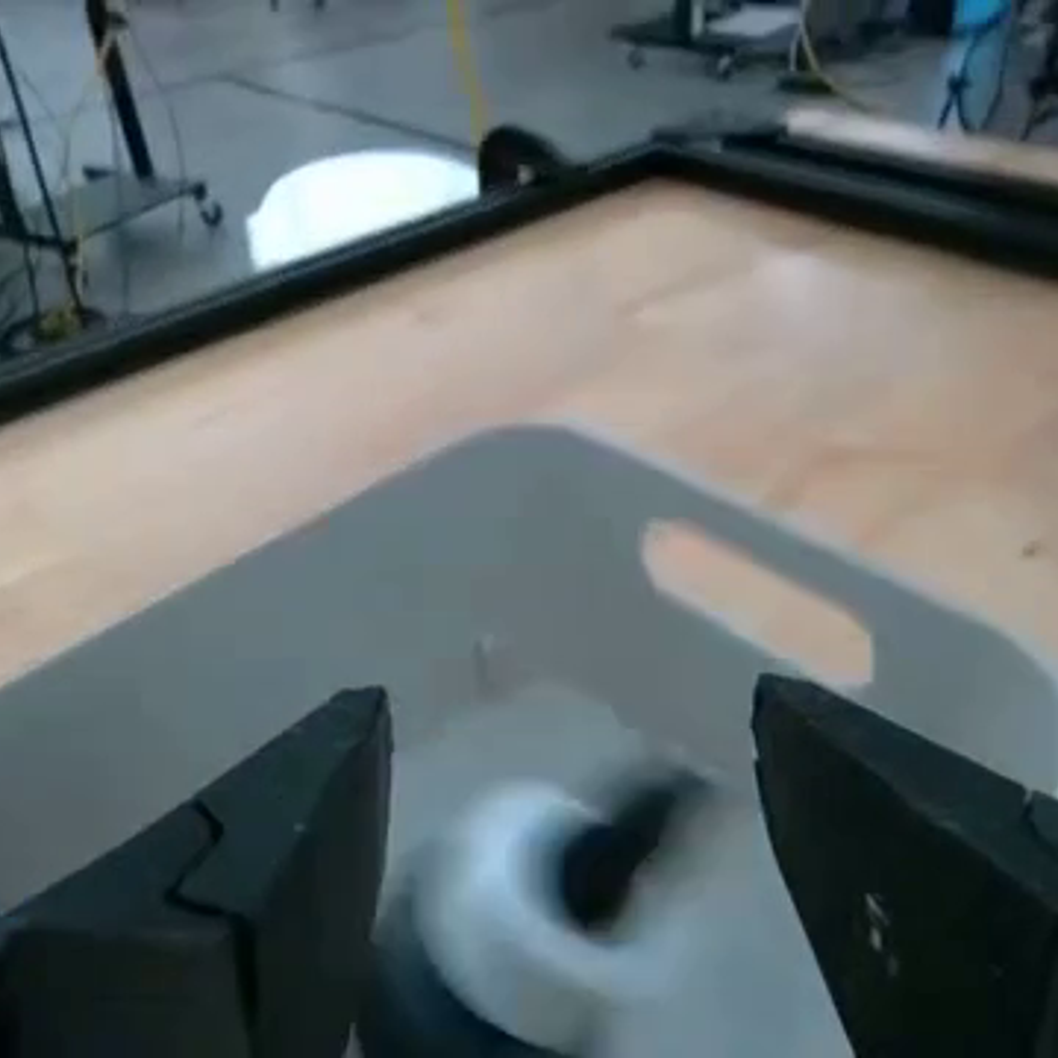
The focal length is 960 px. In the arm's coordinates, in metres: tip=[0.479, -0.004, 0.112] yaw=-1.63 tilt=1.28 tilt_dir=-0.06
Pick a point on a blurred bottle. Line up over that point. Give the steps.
Blurred bottle: pixel (530, 865)
Where the gripper would land: (546, 1005)
Offset right in the picture ≈ -0.001 m
Offset up in the picture ≈ 0.020 m
Picture right, in the arm's axes = (cos(yaw), sin(yaw)) = (cos(-1.63), sin(-1.63)) = (-0.059, -0.998)
Picture up, in the arm's axes = (-sin(yaw), cos(yaw)) = (0.998, -0.059)
Move = offset right * picture right + offset up * picture up = -0.001 * (-0.059, -0.998) + 0.020 * (0.998, -0.059) = (0.020, 0.000) m
Goal = tip + move = (0.479, -0.004) + (0.020, 0.000) = (0.499, -0.004) m
Length of the move = sqrt(0.020^2 + 0.000^2) = 0.02000 m
Lined up to begin with (within 0.02 m)? 0.02000 >= 0.02, so no
